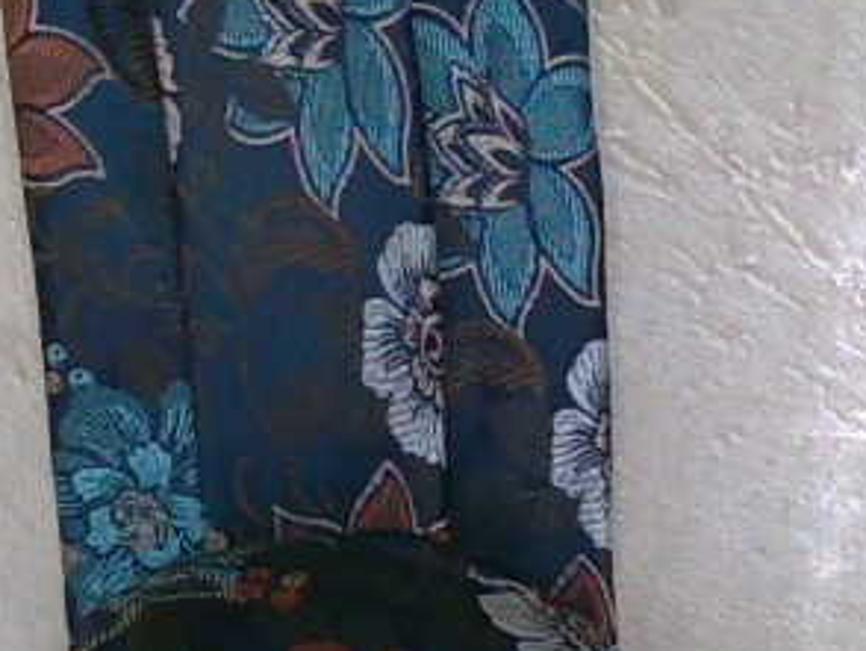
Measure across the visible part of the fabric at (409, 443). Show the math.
True size: about 6.7 cm
Endpoints: (54, 469), (610, 429)
Apparent size = sqrt((610 - 54)^2 + (469 - 429)^2) = 557 px
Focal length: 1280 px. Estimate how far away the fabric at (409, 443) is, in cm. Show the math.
Distance from the camera = focal length * true size / apparent size = 1280 * 6.7 / 557 = 15.4 cm
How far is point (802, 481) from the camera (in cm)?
16.1
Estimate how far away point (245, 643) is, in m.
0.11
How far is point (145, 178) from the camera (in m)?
0.15
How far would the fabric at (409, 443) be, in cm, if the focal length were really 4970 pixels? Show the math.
Distance from the camera = focal length * true size / apparent size = 4970 * 6.7 / 557 = 59.8 cm
